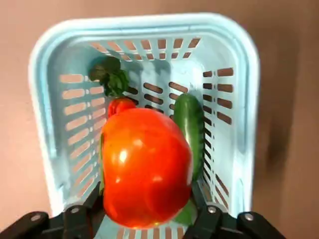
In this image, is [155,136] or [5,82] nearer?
[155,136]

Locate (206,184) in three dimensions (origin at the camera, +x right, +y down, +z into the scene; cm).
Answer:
(7.1, 9.8, 29.7)

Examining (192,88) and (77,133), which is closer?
(77,133)

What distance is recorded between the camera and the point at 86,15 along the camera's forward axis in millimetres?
295

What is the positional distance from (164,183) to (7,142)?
13.87 inches

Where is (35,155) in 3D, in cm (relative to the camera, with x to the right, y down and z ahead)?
(-22.5, 6.4, 34.6)

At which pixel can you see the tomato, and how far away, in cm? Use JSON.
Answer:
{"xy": [147, 166], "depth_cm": 11.8}

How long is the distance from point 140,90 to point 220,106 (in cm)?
14.2

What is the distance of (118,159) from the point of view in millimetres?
118

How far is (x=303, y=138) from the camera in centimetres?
33.1

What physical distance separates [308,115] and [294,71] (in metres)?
0.081

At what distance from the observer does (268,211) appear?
362 mm

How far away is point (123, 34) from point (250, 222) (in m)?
0.162

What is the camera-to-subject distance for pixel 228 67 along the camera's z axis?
0.195 metres

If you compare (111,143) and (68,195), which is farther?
(68,195)

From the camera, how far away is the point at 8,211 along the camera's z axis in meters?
0.371

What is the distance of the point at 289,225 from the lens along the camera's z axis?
1.205ft

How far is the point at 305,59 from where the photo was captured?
0.303 m
